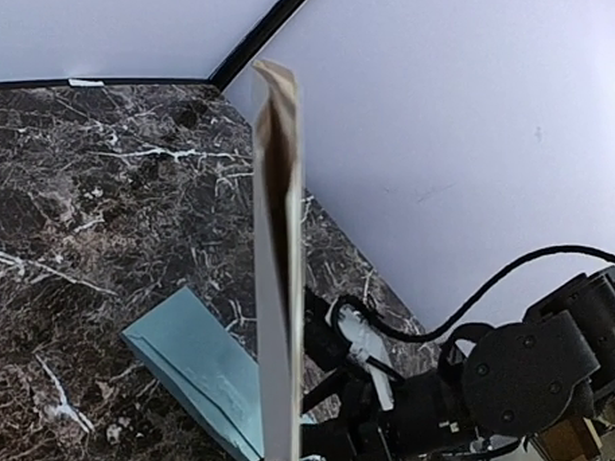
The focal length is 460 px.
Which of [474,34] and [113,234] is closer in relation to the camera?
[113,234]

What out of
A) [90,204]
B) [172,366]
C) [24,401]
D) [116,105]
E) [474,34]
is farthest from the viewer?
[474,34]

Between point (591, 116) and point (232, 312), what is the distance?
0.698m

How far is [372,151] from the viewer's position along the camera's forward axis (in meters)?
0.873

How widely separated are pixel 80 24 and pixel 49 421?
0.461 m

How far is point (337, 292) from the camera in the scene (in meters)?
0.692

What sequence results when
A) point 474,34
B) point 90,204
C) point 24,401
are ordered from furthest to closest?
point 474,34 > point 90,204 > point 24,401

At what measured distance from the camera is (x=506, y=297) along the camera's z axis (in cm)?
85.0

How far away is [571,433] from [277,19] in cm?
383.8

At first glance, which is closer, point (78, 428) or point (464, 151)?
point (78, 428)

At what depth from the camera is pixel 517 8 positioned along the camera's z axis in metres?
0.709

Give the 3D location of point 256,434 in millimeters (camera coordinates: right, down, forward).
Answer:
(-46, 191, 402)

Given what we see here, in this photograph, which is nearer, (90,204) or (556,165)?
(90,204)

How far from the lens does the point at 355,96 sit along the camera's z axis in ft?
2.814

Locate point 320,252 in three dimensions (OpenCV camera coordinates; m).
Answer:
(0.021, 0.034, 0.736)

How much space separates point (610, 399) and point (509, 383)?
113mm

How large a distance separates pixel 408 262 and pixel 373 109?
1.003ft

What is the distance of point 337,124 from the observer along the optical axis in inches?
34.79

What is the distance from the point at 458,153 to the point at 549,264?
27.7 cm

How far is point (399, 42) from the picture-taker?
80.3 cm

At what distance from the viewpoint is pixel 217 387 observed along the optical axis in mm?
406

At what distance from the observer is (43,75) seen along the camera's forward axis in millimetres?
509

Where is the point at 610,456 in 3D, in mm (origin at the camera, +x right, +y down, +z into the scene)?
(2682, 1952, 3118)
